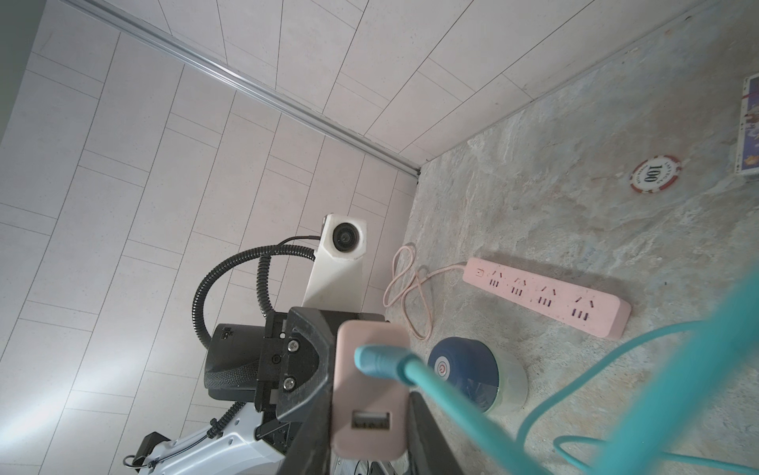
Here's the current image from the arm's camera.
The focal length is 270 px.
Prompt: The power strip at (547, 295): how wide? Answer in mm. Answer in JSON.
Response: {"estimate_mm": 45}

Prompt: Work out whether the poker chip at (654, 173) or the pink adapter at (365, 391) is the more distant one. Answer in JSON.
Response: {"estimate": "poker chip"}

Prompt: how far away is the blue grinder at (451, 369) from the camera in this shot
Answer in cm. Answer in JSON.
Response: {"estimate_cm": 34}

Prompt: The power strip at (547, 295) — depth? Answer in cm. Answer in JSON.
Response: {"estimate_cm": 34}

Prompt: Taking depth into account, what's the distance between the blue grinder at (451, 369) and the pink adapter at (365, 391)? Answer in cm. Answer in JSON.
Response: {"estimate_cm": 29}

